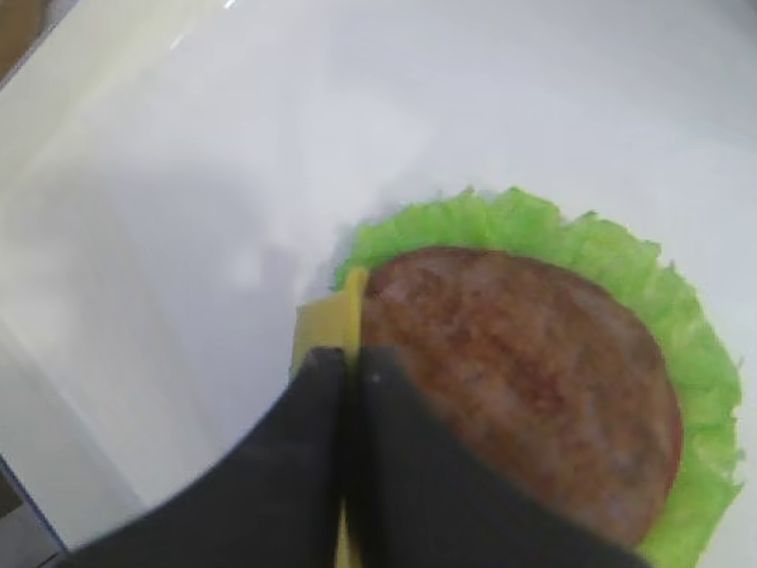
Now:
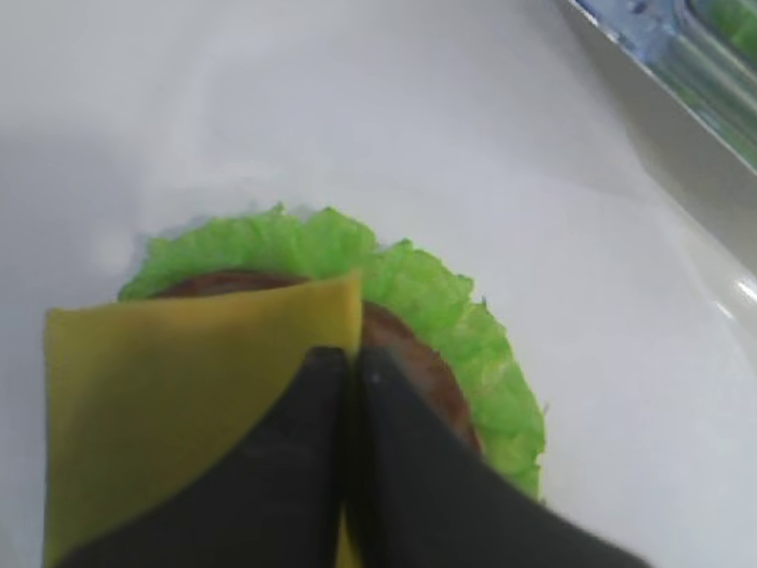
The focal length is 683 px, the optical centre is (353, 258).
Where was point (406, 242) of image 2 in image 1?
[592, 214]
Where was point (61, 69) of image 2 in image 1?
[269, 87]
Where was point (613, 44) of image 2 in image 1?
out of view
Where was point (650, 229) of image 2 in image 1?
out of view
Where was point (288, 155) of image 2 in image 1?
[470, 144]
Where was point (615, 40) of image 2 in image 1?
out of view
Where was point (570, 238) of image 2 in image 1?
[756, 201]
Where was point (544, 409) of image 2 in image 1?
[738, 364]
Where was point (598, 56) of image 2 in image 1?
out of view
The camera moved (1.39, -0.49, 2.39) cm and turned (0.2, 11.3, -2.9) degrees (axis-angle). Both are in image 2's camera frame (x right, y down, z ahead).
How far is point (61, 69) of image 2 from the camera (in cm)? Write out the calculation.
In image 1: (269, 87)
Lens distortion: small
Corrected for the turn = (269, 87) rotated by (-0.2, -11.3, 2.9) degrees = (136, 74)
Parallax in x = 136 - 61 = 75 px
Pixels from centre = 136 - 353 = -217 px
Depth = (focal length * move right - pixels from centre * move ahead) / parallax = (683 * 1.39 - (-217) * 2.39) / 75 = (949.37 - (-518.63)) / 75 = 1468 / 75 = 19.6 cm
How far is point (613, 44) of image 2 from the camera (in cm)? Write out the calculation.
In image 1: out of view, so can't triangulate
Depth ~ 17.6 cm
